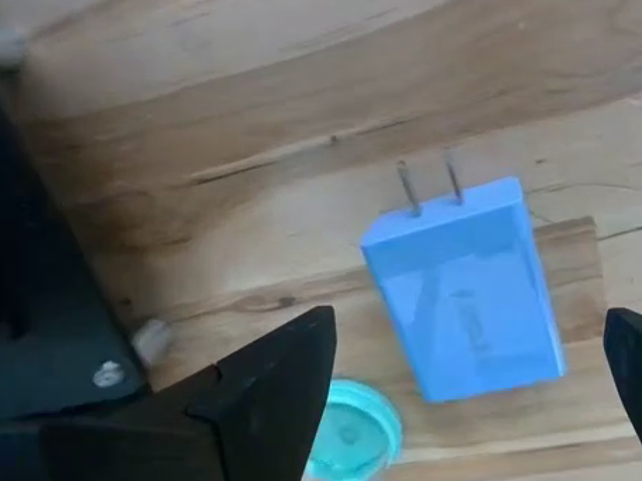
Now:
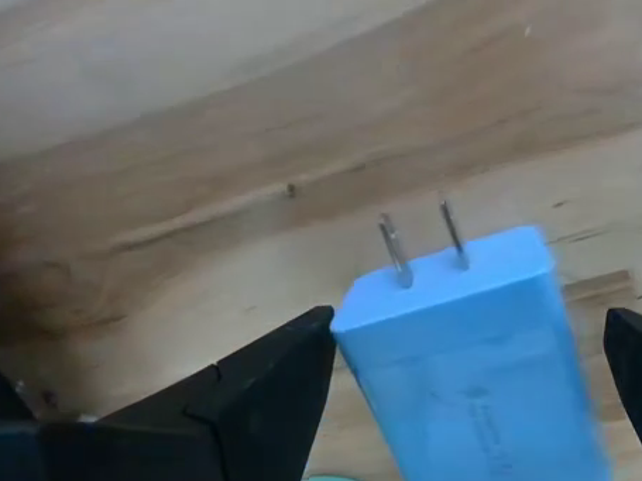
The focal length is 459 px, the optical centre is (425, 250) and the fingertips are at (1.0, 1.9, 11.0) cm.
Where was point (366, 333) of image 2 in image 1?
[385, 249]
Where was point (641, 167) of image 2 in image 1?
[601, 135]
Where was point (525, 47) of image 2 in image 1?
[517, 38]
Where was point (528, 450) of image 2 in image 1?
[501, 342]
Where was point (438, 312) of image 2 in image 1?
[441, 231]
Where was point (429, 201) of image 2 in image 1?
[438, 154]
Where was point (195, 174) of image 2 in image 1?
[260, 125]
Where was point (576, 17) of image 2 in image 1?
[559, 16]
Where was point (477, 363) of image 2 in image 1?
[468, 271]
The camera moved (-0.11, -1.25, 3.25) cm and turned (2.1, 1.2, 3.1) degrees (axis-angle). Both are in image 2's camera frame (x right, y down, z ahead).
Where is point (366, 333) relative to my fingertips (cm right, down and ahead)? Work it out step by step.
In image 1: (385, 249)
Lens distortion: small
Corrected for the turn = (385, 249) rotated by (-2.1, -1.2, -3.1) degrees = (376, 268)
Parallax in y = 268 − 333 = -65 px
Pixels from centre = 268 − 250 = 18 px
Depth = (focal length × move down − pixels from centre × move ahead) / parallax = (459 × (-1.25) − 18 × 3.25) / (-65) = (-573.75 − 58.5) / (-65) = -632.25 / (-65) = 9.7 cm
Right of the camera = (x − centre x) × depth / focal length = (366 − 425) × 9.7 / 459 = -1.2 cm
Down from the camera = (y − centre y) × depth / focal length = (333 − 250) × 9.7 / 459 = 1.8 cm
Offset = (right, down, depth) − fingertips = (-1.2, 1.8, 9.7) − (1.0, 1.9, 11.0) = (-2.2, -0.1, -1.3) cm
Would the fingertips close on that exact spot? maybe
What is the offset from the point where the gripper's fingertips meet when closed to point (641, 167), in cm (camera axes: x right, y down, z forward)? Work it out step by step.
In image 1: (601, 135)
Lens distortion: small
Corrected for the turn = (601, 135) rotated by (-2.1, -1.2, -3.1) degrees = (583, 145)
Parallax in x = 583 − 641 = -58 px
Pixels from centre = 583 − 425 = 158 px
Depth = (focal length × move right − pixels from centre × move ahead) / parallax = (459 × (-0.11) − 158 × 3.25) / (-58) = (-50.49 − 513.5) / (-58) = -563.99 / (-58) = 9.7 cm
Right of the camera = (x − centre x) × depth / focal length = (641 − 425) × 9.7 / 459 = 4.6 cm
Down from the camera = (y − centre y) × depth / focal length = (167 − 250) × 9.7 / 459 = -1.8 cm
Offset = (right, down, depth) − fingertips = (4.6, -1.8, 9.7) − (1.0, 1.9, 11.0) = (3.6, -3.7, -1.3) cm
Would the fingertips close on that exact spot? no
